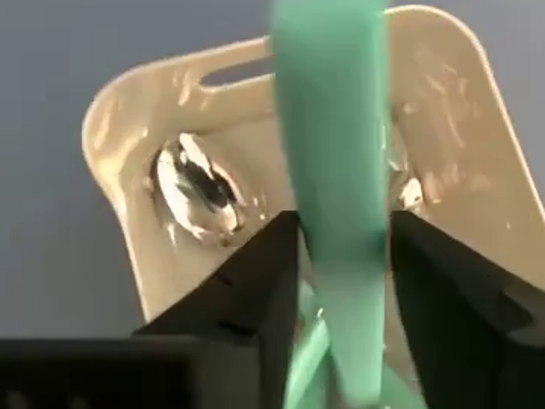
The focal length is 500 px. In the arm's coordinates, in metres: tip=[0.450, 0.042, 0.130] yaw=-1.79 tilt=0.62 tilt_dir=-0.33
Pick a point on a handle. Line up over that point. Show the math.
Handle: pixel (335, 143)
Spot straight below the gripper: (356, 239)
Gap right in the image ≈ -0.007 m
Gap up in the image ≈ 0.015 m
Image right, in the arm's axes = (cos(yaw), sin(yaw)) = (cos(-1.79), sin(-1.79)) = (-0.217, -0.976)
Image up, in the arm's axes = (-sin(yaw), cos(yaw)) = (0.976, -0.217)
Move = gap right · image right + gap up · image up = -0.007 · (-0.217, -0.976) + 0.015 · (0.976, -0.217) = (0.016, 0.004) m
Goal = tip + move = (0.450, 0.042) + (0.016, 0.004) = (0.466, 0.046) m
Length of the move = √(0.016² + 0.004²) = 0.016 m
Lined up to begin with (within 0.02 m)? 0.016 < 0.02, so yes
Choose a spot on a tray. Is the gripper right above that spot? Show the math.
Tray: pixel (130, 111)
Spot straight below the gripper: (356, 239)
Gap right in the image ≈ -0.067 m
Gap up in the image ≈ 0.046 m
Image right, in the arm's axes = (cos(yaw), sin(yaw)) = (cos(-1.79), sin(-1.79)) = (-0.217, -0.976)
Image up, in the arm's axes = (-sin(yaw), cos(yaw)) = (0.976, -0.217)
Move = gap right · image right + gap up · image up = -0.067 · (-0.217, -0.976) + 0.046 · (0.976, -0.217) = (0.059, 0.055) m
Goal = tip + move = (0.450, 0.042) + (0.059, 0.055) = (0.509, 0.097) m
Length of the move = √(0.059² + 0.055²) = 0.081 m
Lined up (within 0.02 m)? 0.081 ≥ 0.02, so no
